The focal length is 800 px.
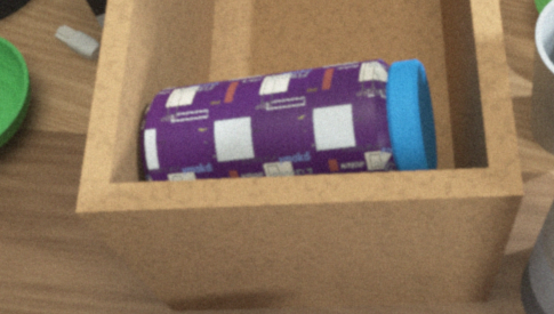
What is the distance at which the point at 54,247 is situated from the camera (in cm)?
55.1

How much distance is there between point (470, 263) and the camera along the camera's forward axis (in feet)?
1.393

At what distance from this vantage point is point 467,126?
432 mm

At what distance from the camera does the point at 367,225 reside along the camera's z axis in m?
0.377

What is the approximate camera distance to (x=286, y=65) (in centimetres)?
58.5

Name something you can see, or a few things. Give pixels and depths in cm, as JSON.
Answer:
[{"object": "plug", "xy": [79, 42], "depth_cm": 60.7}]
